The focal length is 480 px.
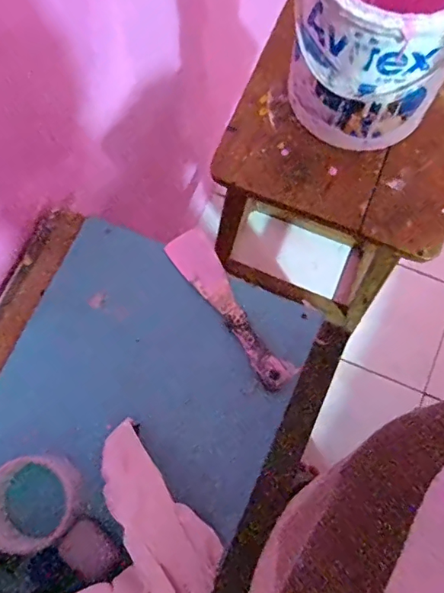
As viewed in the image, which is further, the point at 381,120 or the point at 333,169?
the point at 333,169

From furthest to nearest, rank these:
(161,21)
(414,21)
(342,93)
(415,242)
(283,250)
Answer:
1. (283,250)
2. (161,21)
3. (415,242)
4. (342,93)
5. (414,21)

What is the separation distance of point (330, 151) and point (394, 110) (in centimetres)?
9.1

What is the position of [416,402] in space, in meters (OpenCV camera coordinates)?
(0.503, 0.276, 1.218)

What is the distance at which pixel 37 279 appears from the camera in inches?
22.98

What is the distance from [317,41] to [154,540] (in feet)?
1.65

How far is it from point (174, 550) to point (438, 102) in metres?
0.60

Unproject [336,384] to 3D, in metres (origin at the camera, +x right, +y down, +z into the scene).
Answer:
(0.296, 0.229, 1.225)

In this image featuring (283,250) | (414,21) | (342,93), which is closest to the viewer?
(414,21)

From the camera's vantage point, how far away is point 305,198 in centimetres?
58.4

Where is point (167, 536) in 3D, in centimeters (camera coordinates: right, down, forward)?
(-4.9, 21.9, 43.1)

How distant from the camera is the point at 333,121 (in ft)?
1.88

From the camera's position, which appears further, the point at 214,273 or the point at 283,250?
the point at 283,250

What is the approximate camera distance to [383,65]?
18.31 inches

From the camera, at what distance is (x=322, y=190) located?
1.931ft

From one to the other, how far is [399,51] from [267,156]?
195 mm

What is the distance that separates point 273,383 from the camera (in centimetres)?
50.6

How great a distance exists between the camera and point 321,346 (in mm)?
545

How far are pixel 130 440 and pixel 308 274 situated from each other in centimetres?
87.2

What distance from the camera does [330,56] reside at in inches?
19.07

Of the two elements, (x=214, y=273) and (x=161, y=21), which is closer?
(x=214, y=273)

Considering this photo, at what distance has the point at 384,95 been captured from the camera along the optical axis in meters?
0.50

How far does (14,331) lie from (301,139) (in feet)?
1.38
